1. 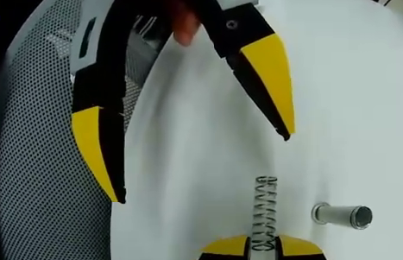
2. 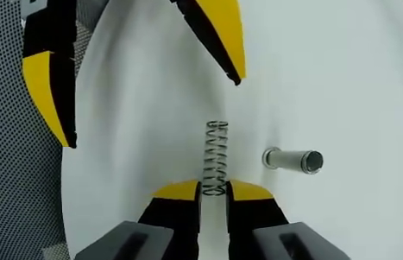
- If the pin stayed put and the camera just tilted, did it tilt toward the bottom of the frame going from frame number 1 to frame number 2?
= yes
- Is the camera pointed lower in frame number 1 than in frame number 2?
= no
